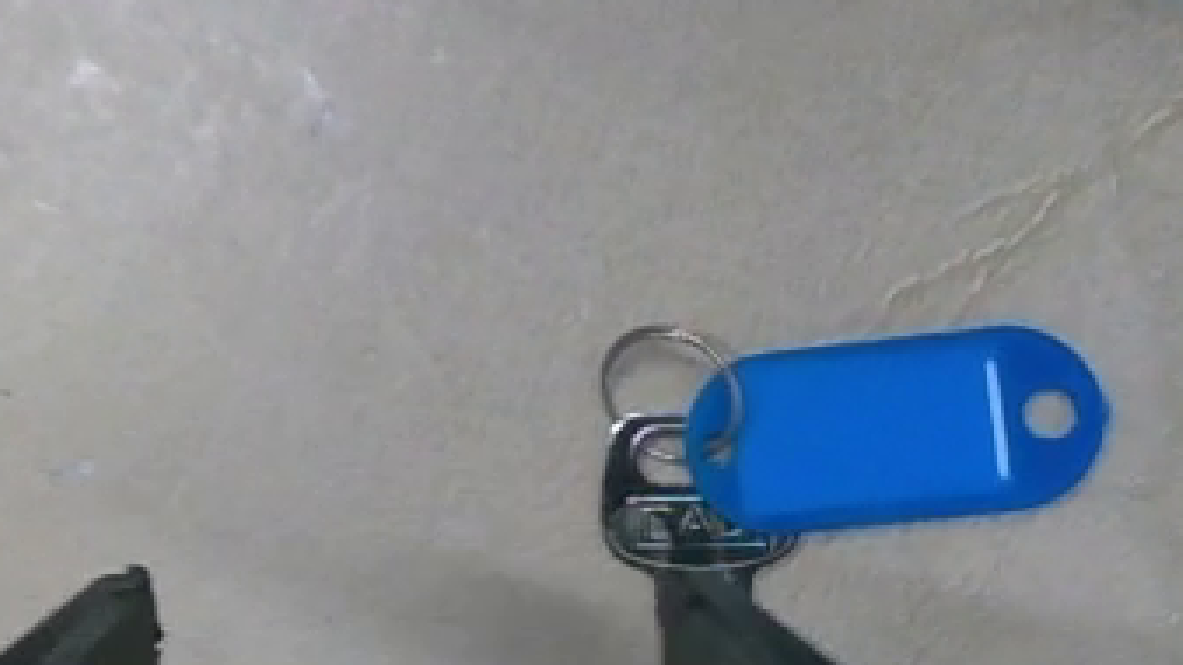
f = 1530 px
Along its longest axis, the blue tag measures 49 millimetres.
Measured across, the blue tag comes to 22 millimetres.
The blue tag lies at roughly 184 millimetres from the camera.
